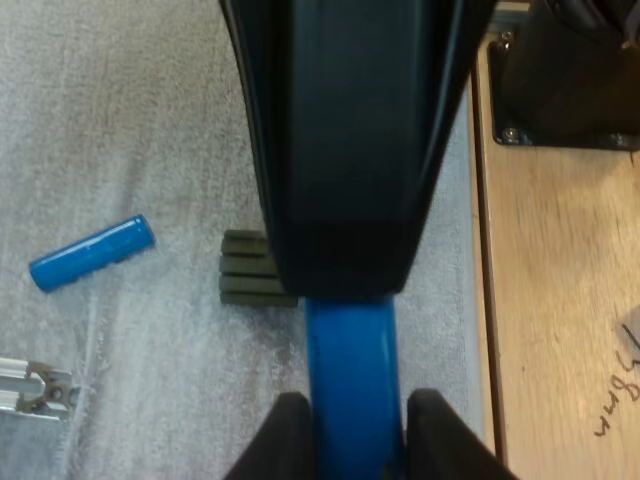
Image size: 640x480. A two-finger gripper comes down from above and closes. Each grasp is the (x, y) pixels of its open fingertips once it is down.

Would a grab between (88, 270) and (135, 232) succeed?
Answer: No

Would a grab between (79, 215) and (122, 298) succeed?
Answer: Yes

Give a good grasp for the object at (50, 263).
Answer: [[85, 228], [108, 287]]

